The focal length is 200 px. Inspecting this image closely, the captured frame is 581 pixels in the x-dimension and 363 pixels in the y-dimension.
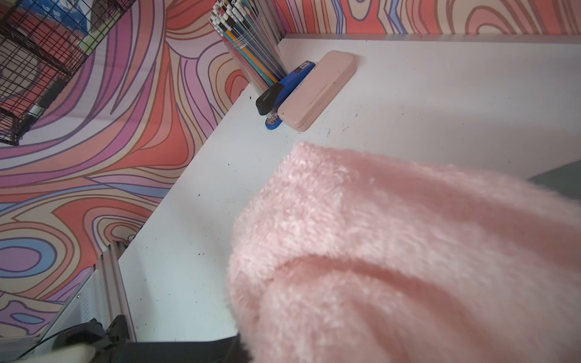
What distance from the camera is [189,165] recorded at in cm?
53.0

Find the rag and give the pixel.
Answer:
(393, 252)

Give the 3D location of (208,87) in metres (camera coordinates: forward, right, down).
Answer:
(0.562, -0.198, -0.241)

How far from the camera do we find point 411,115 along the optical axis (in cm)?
30.9

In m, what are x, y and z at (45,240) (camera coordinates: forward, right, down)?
(0.461, -0.535, 0.126)

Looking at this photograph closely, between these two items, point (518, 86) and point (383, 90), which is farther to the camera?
point (383, 90)

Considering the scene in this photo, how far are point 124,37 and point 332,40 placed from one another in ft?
1.460

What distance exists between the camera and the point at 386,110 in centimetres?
33.2

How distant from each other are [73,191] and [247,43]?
49.0 centimetres

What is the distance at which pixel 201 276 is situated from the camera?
14.47 inches

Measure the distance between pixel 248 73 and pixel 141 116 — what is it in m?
0.285

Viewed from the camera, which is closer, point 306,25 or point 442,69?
point 442,69

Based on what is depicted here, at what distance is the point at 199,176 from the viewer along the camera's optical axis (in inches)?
19.40

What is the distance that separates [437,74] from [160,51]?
1.807ft

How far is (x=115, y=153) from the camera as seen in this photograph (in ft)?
1.586

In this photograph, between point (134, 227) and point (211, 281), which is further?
point (134, 227)

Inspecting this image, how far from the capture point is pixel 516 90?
257mm

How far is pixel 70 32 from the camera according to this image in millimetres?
282
